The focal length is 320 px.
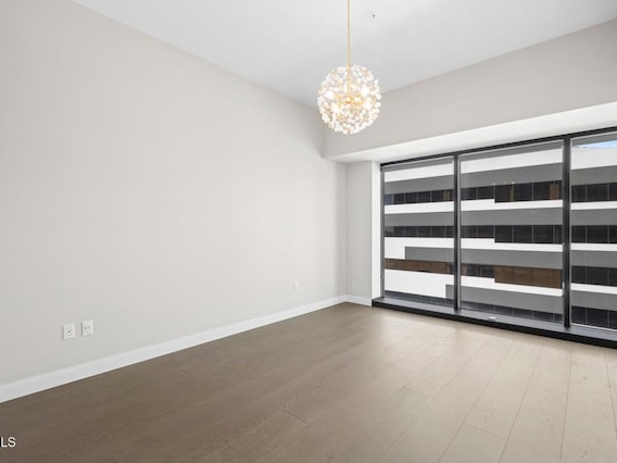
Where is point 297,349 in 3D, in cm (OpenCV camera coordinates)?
(-11, 119, 320)

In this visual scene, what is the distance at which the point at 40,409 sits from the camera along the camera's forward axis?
7.17 feet

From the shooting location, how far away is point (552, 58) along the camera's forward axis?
2944 mm

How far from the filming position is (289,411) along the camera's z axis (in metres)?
2.10

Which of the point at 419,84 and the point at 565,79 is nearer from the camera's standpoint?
the point at 565,79

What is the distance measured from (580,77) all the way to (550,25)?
21.4 inches

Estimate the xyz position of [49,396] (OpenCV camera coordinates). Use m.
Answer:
(-1.88, 1.20, 2.35)

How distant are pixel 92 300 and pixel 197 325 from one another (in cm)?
102

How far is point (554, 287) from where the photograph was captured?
367 centimetres

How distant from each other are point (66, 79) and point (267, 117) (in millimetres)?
2083

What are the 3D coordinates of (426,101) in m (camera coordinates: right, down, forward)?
(1.43, -1.57, 3.79)

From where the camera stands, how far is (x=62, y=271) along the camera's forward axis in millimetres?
2529

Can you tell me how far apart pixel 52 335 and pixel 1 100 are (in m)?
1.75

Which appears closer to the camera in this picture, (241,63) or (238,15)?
(238,15)

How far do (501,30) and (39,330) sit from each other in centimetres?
461

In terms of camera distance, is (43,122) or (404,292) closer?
(43,122)

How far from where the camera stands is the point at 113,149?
280 centimetres

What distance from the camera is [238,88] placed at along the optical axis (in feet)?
12.3

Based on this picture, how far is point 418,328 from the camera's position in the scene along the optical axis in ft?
12.5

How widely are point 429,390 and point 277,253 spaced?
8.05 ft

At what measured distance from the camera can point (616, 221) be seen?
3279mm

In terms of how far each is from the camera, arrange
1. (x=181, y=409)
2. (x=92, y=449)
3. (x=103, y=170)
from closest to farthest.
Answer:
1. (x=92, y=449)
2. (x=181, y=409)
3. (x=103, y=170)

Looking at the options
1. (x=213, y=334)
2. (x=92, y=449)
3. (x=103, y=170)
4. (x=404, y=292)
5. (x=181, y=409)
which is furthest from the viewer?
(x=404, y=292)
